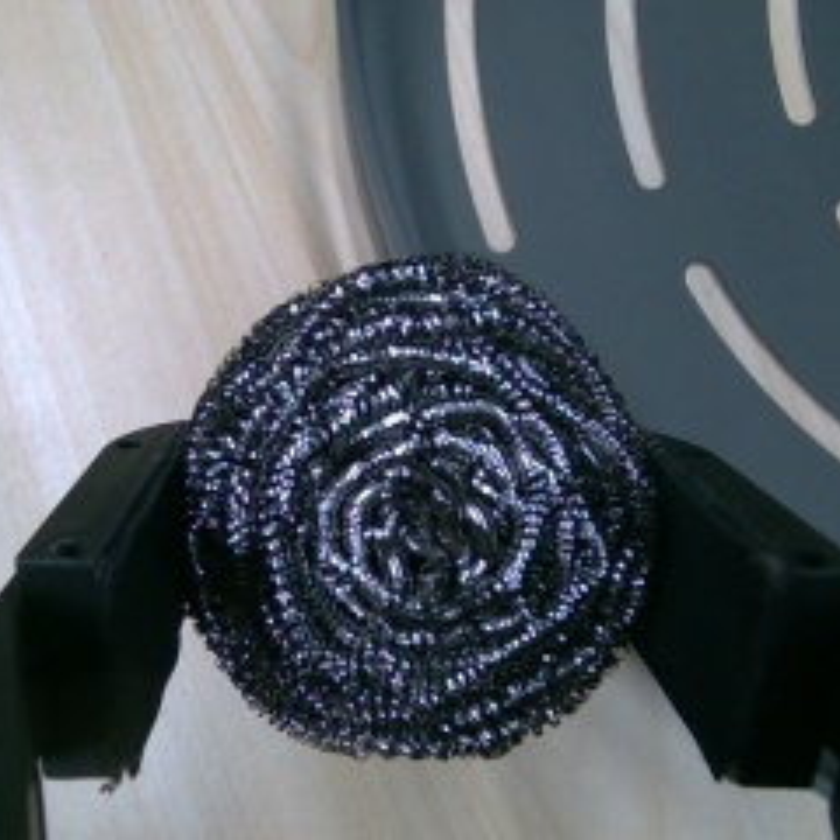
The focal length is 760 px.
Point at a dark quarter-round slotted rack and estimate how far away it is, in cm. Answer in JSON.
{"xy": [761, 176], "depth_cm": 18.6}
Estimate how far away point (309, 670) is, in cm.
7.7
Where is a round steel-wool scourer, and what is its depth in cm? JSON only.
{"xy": [421, 481], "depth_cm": 7.2}
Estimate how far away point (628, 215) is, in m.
0.187
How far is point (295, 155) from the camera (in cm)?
19.2
